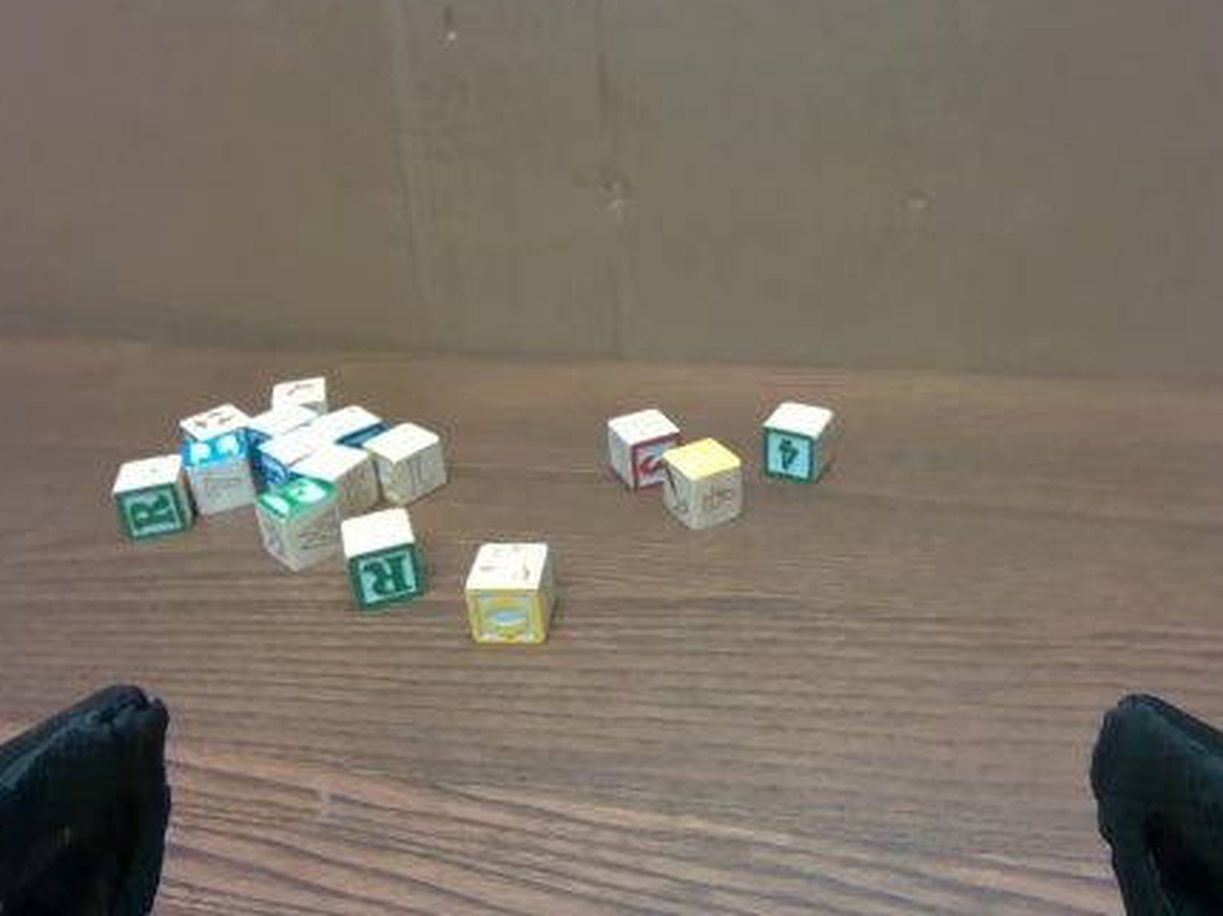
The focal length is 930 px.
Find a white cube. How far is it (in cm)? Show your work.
Position in the image: (408, 448)
Edges: (398, 425), (420, 496)
Size in the image = √((420 - 398)² + (496 - 425)²) = 74 px
Real size ≈ 4.0 cm
Depth = focal length · real size / size in the image = 930 · 4.0 / 74 = 50.3 cm
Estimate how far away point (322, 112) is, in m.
0.624
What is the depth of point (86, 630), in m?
0.405
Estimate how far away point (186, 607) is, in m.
0.416
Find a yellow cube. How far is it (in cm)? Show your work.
Position in the image: (703, 470)
Edges: (702, 442), (702, 527)
Size in the image = 527 - 442 = 85 px
Real size ≈ 4.2 cm
Depth = focal length · real size / size in the image = 930 · 4.2 / 85 = 46.0 cm
